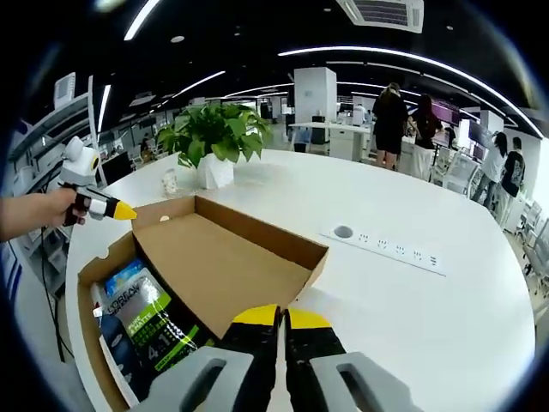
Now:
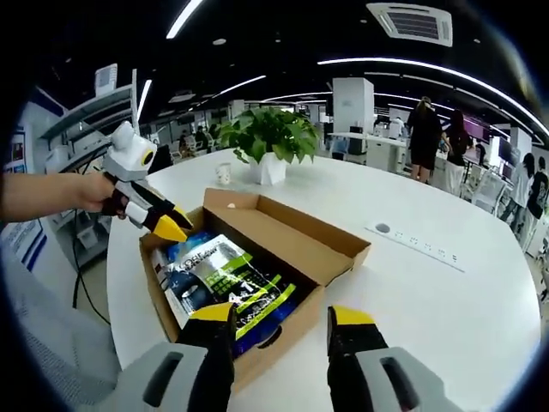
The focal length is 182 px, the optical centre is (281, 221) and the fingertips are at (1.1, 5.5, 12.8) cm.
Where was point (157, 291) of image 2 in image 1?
[93, 337]
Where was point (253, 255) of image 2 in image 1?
[174, 294]
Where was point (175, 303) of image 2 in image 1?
[107, 353]
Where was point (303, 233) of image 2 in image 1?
[250, 240]
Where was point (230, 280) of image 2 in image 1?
[149, 329]
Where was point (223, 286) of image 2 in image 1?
[143, 337]
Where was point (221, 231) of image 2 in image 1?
[149, 259]
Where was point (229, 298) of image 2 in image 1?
[149, 352]
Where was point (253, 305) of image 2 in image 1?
[171, 362]
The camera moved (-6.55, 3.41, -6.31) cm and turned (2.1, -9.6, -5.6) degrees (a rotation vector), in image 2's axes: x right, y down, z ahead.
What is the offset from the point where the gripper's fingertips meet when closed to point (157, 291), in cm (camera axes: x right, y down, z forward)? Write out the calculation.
In image 1: (93, 337)
Lens distortion: too large to triangulate
Depth by eye: about 19.7 cm
Right of the camera: about -17.3 cm
Down from the camera: about 9.7 cm
From the fingertips = (right, down, depth) - fingertips = (-17.3, 9.7, 19.7) - (1.1, 5.5, 12.8) = (-18.4, 4.2, 6.9) cm
Between the fingers? no
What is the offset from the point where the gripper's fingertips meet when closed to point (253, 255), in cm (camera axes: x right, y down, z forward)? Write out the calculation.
In image 1: (174, 294)
Lens distortion: too large to triangulate
Depth by eye: about 25.7 cm
Right of the camera = (x - centre x) * depth / focal length = (253 - 281) * 25.7 / 182 = -4.0 cm
Down from the camera = (y - centre y) * depth / focal length = (255 - 221) * 25.7 / 182 = 4.8 cm
From the fingertips = (right, down, depth) - fingertips = (-4.0, 4.8, 25.7) - (1.1, 5.5, 12.8) = (-5.1, -0.7, 12.9) cm
Between the fingers? no
